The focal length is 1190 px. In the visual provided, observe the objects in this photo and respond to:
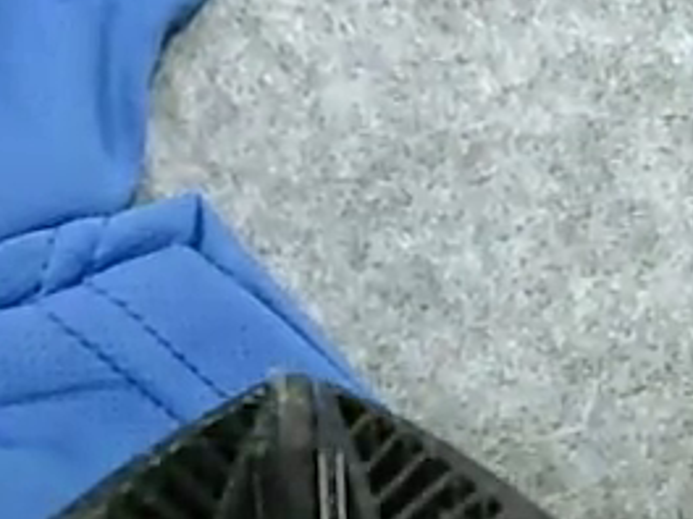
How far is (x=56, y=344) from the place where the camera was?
0.15 meters

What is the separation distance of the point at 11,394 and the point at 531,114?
84 millimetres

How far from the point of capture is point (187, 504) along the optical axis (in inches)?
4.50

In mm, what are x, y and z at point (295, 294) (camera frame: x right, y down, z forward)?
(-7, 5, 167)

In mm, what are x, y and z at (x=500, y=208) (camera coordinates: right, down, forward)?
(23, -8, 174)

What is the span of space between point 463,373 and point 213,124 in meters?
0.05

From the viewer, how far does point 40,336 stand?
14.7 centimetres

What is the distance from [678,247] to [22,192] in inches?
3.73

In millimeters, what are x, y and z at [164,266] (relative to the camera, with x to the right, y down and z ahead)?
(-24, 1, 154)

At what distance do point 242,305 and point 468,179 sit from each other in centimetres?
4.0

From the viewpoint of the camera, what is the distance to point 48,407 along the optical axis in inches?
5.85

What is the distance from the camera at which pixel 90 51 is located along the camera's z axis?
0.520ft

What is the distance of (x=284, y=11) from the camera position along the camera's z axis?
0.567ft

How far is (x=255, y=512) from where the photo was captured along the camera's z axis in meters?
0.12

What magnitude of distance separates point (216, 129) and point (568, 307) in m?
0.06

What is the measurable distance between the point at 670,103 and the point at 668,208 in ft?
0.05

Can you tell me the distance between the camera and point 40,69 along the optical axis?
15.5 cm

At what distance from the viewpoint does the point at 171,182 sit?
0.17m
